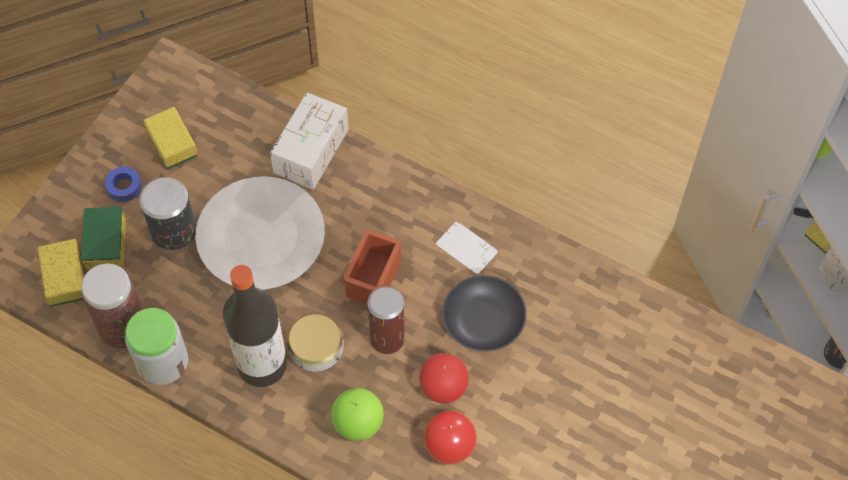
How far from the can @ column 168, row 213 is the point at column 304, row 339? Reply in plain English. -> Estimated: 28 cm.
So how far away from us is the can @ column 168, row 213 in this picture? Reply in plain English. -> Roughly 222 cm from the viewpoint.
Using depth, how far is the point at column 31, row 417 from the jar @ column 156, row 346? Reply in plain English. -> 114 cm or so.
Can you tell me whether the point at column 449, row 300 or the point at column 131, row 62 is closer to the camera? Reply in plain English. -> The point at column 449, row 300 is in front.
Distance from the bin @ column 372, row 265 to the point at column 216, row 263? Reply in plain English. -> About 24 cm apart.
Looking at this photo, what's the depth of the sponge @ column 170, row 138? Reply in plain English. -> That's 237 cm.
